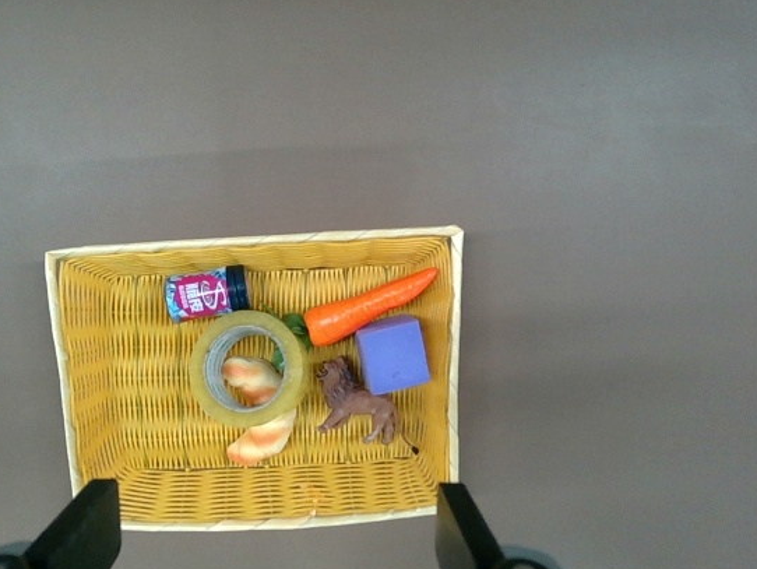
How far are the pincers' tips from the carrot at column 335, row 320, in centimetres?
approx 37.9 cm
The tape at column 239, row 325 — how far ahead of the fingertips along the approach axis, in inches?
14.2 in more.
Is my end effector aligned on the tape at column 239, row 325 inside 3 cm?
No
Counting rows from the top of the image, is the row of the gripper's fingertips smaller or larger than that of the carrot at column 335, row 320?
The row number is larger for the gripper's fingertips.
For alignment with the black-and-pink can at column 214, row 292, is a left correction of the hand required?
Yes
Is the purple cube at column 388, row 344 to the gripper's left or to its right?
Right, judging by the image.
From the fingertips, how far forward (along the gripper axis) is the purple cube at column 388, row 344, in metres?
The purple cube at column 388, row 344: 0.359 m.
